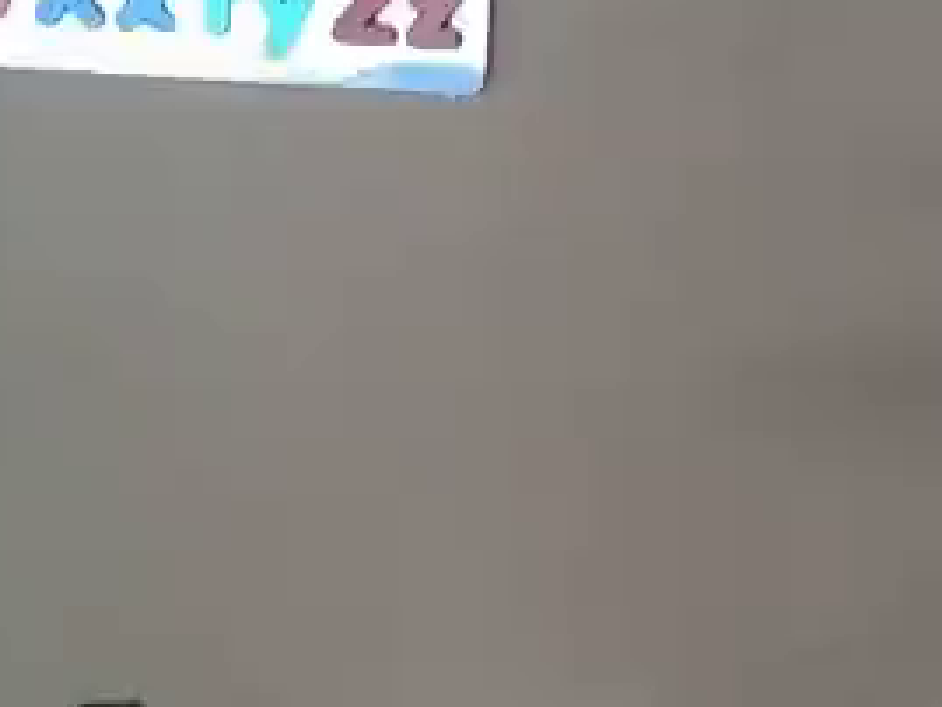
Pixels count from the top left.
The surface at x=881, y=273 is 0.0 cm above the table.
